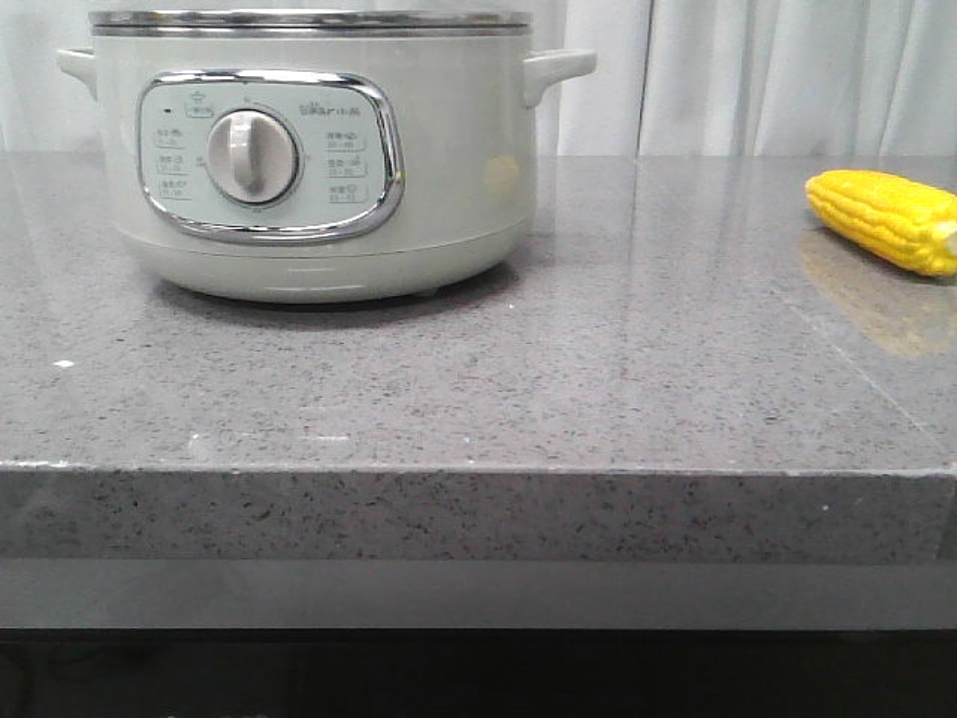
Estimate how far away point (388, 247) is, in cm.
34.9
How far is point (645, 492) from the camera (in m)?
0.25
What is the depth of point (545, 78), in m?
0.39
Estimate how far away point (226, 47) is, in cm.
31.4
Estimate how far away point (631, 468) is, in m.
0.25
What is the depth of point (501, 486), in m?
0.25
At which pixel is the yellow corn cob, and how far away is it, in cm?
(902, 222), 41.8 cm
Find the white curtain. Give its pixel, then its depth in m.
(667, 78), 0.801 m
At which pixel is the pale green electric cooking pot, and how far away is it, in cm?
(260, 156), 31.6 cm
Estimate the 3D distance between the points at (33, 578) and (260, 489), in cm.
11.7
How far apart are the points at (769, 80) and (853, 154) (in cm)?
14.1
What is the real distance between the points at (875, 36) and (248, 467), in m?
0.86
